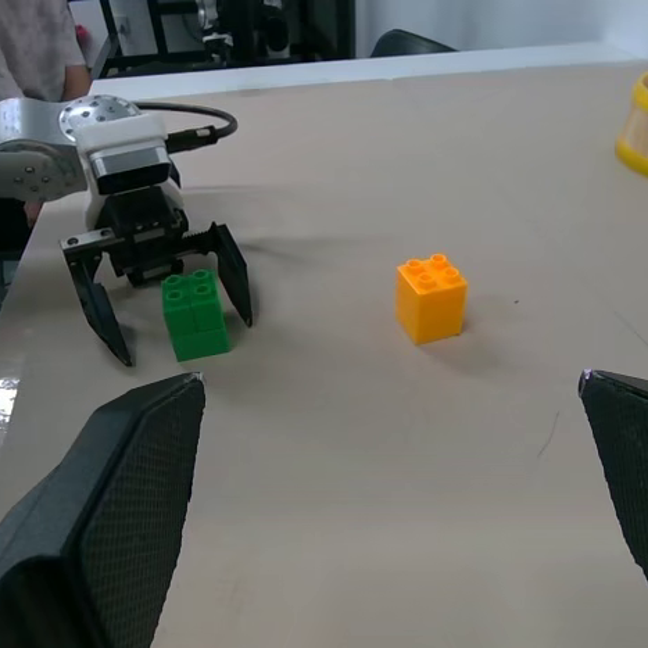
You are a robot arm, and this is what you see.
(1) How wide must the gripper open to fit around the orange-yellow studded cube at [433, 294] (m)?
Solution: My estimate is 0.042 m.
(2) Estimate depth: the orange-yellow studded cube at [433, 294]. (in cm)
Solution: Depth: 30.9 cm.
